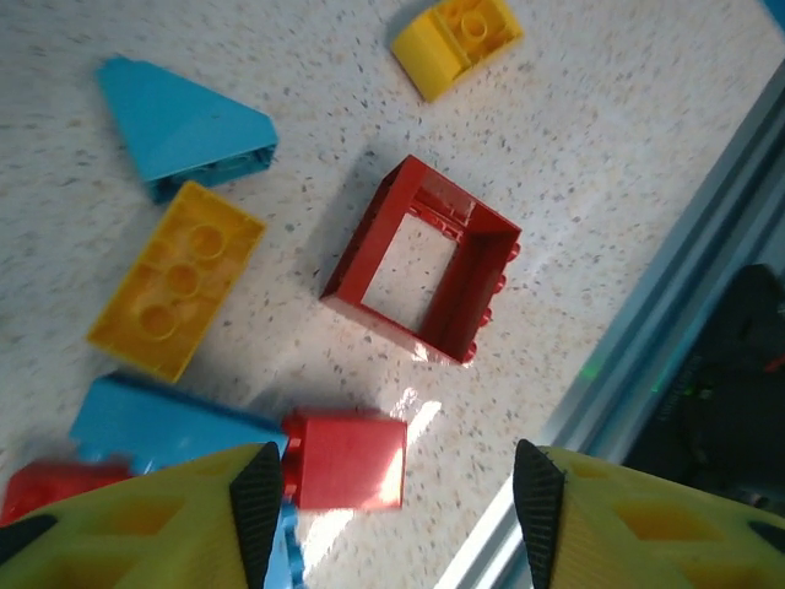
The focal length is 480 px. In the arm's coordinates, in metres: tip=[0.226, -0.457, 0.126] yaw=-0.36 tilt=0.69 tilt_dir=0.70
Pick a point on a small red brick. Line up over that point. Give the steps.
Small red brick: at (346, 460)
Where the gripper would land: (314, 416)
Offset right in the picture ≈ 0.011 m
Offset up in the picture ≈ -0.016 m
Picture right, in the arm's axes = (cos(yaw), sin(yaw)) = (cos(-0.36), sin(-0.36)) = (0.936, -0.352)
Picture up, in the arm's axes = (-sin(yaw), cos(yaw)) = (0.352, 0.936)
Move = offset right × picture right + offset up × picture up = 0.011 × (0.936, -0.352) + (-0.016) × (0.352, 0.936) = (0.005, -0.019) m
Target = tip + move = (0.226, -0.457) + (0.005, -0.019) = (0.231, -0.476) m
Length of the move = √(0.005² + (-0.019)²) = 0.01965 m
Lined up to begin with (within 0.02 m)? 0.01965 < 0.02, so yes
